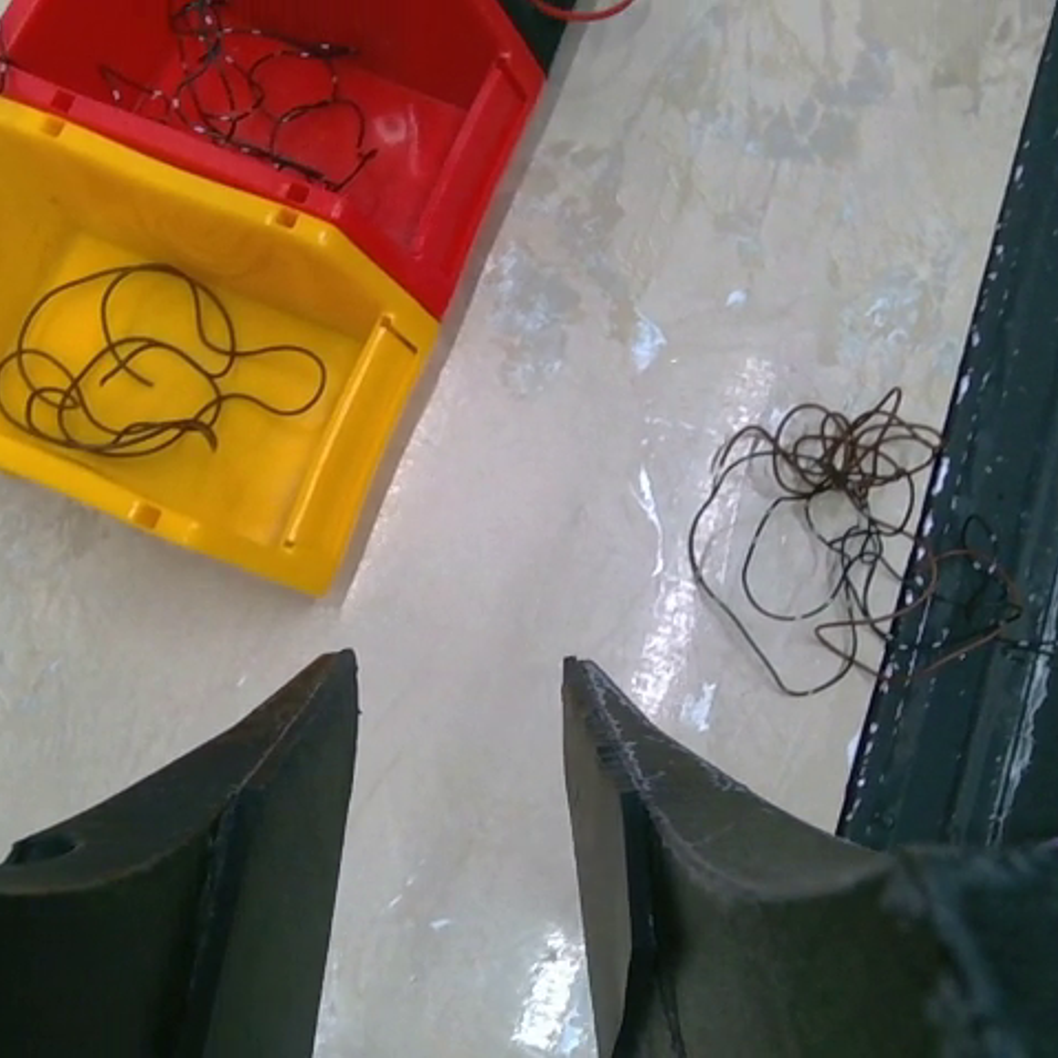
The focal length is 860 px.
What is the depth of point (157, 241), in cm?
34.3
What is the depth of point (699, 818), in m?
0.081
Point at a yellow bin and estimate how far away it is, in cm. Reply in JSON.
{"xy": [27, 206], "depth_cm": 33.2}
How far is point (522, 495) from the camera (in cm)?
36.7
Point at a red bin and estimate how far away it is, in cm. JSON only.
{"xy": [374, 113], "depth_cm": 38.7}
